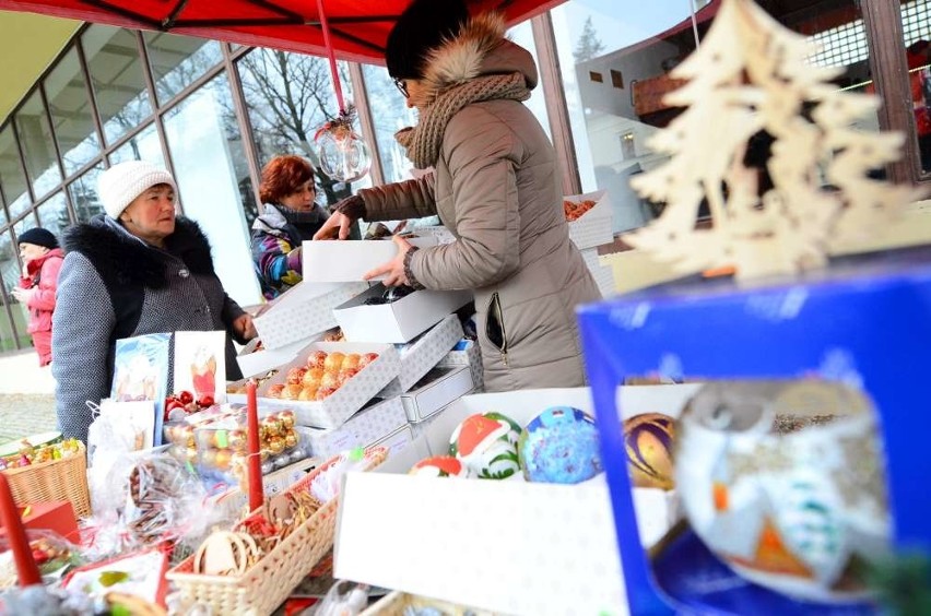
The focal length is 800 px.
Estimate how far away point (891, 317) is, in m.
0.734
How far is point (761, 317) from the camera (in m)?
0.774
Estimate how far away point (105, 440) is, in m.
1.811
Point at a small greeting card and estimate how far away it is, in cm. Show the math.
Pixel: (143, 374)
Endpoints: (140, 335), (154, 443)
Apparent size = √((154 − 140)² + (443 − 335)²) = 109 px
Real size ≈ 25.6 cm
Depth = focal length × real size / apparent size = 800 × 25.6 / 109 = 187.9 cm
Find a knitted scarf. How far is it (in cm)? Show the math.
Pixel: (450, 106)
Endpoints: (404, 147), (518, 72)
Apparent size = √((518 − 404)² + (147 − 72)²) = 136 px
Real size ≈ 28.4 cm
Depth = focal length × real size / apparent size = 800 × 28.4 / 136 = 167.1 cm
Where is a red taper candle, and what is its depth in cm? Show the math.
Pixel: (254, 448)
Endpoints: (250, 379), (257, 508)
Apparent size = √((257 − 250)² + (508 − 379)²) = 129 px
Real size ≈ 21.1 cm
Depth = focal length × real size / apparent size = 800 × 21.1 / 129 = 130.9 cm
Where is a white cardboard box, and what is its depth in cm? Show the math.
Pixel: (344, 393)
Endpoints: (263, 405), (399, 362)
Apparent size = √((399 − 263)² + (405 − 362)²) = 143 px
Real size ≈ 30.6 cm
Depth = focal length × real size / apparent size = 800 × 30.6 / 143 = 171.2 cm
